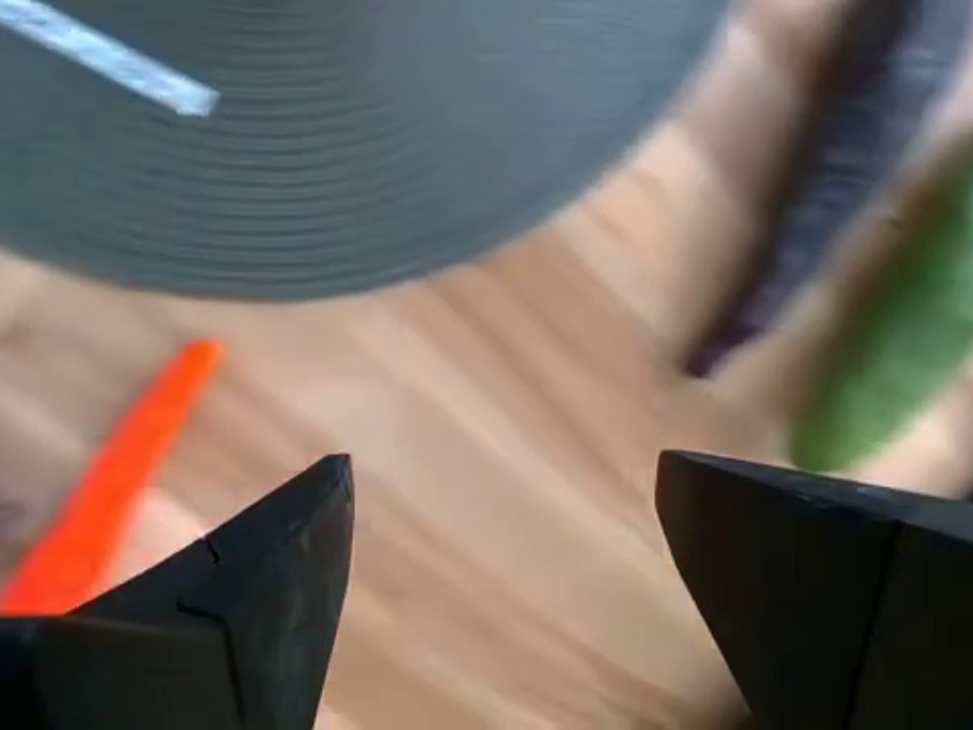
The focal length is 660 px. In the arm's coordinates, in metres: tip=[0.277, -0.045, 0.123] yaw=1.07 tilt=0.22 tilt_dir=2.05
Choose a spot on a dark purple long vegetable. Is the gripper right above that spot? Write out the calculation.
Dark purple long vegetable: at (842, 173)
Going straight down, the gripper lands at: (434, 353)
Offset right in the image: about 0.140 m
Offset up in the image: about 0.064 m
Image right, in the arm's axes = (cos(yaw), sin(yaw)) = (cos(1.07), sin(1.07)) = (0.480, 0.877)
Image up, in the arm's axes = (-sin(yaw), cos(yaw)) = (-0.877, 0.480)
Move = offset right * image right + offset up * image up = 0.140 * (0.480, 0.877) + 0.064 * (-0.877, 0.480) = (0.011, 0.154) m
Target = tip + move = (0.277, -0.045) + (0.011, 0.154) = (0.288, 0.109) m
Length of the move = sqrt(0.011^2 + 0.154^2) = 0.154 m
Lined up (within 0.02 m)? 0.154 >= 0.02, so no
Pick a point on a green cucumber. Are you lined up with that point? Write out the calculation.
Green cucumber: at (933, 284)
Going straight down, the gripper lands at: (434, 353)
Offset right in the image: about 0.182 m
Offset up in the image: about 0.026 m
Image right, in the arm's axes = (cos(yaw), sin(yaw)) = (cos(1.07), sin(1.07)) = (0.480, 0.877)
Image up, in the arm's axes = (-sin(yaw), cos(yaw)) = (-0.877, 0.480)
Move = offset right * image right + offset up * image up = 0.182 * (0.480, 0.877) + 0.026 * (-0.877, 0.480) = (0.065, 0.172) m
Target = tip + move = (0.277, -0.045) + (0.065, 0.172) = (0.342, 0.127) m
Length of the move = sqrt(0.065^2 + 0.172^2) = 0.184 m
Lined up (within 0.02 m)? 0.184 >= 0.02, so no
